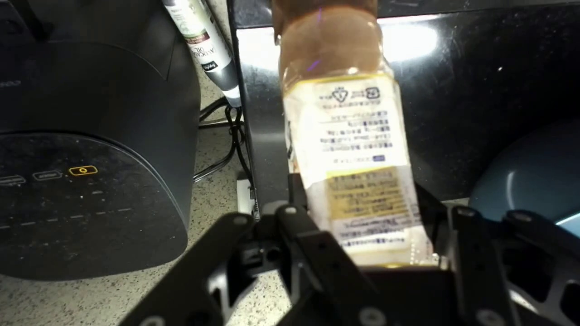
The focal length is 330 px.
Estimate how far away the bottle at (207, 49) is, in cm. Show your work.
Actual size ≈ 5.2 cm
Edges: (194, 57), (223, 40)
Apparent size = sqrt((223 - 194)^2 + (57 - 40)^2) = 34 px
Distance = focal length * actual size / apparent size = 330 * 5.2 / 34 = 50.5 cm
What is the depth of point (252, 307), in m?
0.47
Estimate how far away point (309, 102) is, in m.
0.14
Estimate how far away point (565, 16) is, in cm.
27.1
